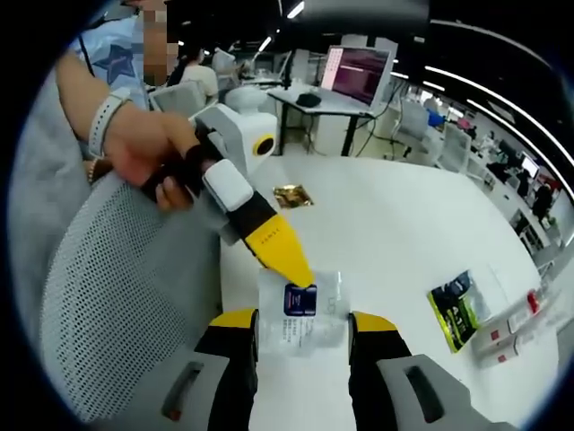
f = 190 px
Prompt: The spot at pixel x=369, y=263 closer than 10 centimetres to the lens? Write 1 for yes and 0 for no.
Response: 0

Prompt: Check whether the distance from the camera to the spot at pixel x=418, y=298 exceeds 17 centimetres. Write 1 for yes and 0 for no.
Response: 1

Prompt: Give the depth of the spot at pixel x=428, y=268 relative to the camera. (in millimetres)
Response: 269 millimetres or so.

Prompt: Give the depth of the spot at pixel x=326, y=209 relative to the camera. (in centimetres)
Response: That's 34 centimetres.

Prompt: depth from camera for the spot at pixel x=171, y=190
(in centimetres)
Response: Approximately 13 centimetres.

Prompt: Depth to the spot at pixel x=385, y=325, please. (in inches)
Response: I'd say 3 inches.

